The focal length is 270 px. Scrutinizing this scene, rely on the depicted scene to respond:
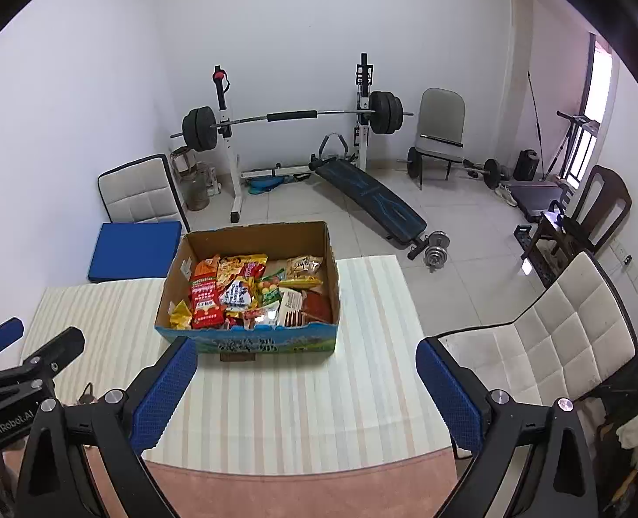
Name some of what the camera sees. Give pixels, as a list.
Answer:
- white chair [540, 341]

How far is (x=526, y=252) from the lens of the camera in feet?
5.077

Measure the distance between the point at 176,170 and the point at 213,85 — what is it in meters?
0.710

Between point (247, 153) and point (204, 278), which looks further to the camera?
point (247, 153)

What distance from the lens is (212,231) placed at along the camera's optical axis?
574 mm

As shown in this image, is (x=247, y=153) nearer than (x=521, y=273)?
No

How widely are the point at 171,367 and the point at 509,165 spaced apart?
326.4cm

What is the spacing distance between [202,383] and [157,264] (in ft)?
2.294

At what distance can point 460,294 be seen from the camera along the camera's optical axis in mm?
1425

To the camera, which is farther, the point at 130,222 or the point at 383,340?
the point at 130,222

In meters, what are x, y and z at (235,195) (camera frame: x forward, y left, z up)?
(2.036, 0.653, 0.502)

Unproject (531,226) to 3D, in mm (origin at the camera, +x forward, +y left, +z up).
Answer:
(1714, -1755, 270)

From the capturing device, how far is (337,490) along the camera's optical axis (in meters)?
0.321

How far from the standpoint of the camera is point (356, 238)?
174.4cm

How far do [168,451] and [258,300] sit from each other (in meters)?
0.373

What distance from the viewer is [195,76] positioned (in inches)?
59.21

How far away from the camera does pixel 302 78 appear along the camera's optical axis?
1.658 m

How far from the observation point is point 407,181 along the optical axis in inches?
86.76
